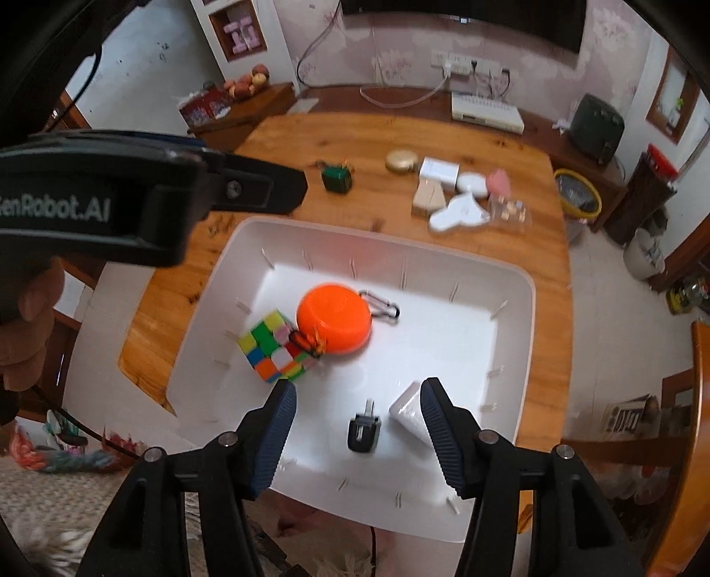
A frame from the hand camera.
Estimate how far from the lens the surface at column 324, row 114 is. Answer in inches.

About 19.3 inches

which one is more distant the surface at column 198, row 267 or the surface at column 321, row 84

The surface at column 321, row 84

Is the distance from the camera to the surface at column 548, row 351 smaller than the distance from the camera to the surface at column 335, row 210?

Yes

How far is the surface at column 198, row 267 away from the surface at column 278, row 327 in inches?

About 8.8 inches

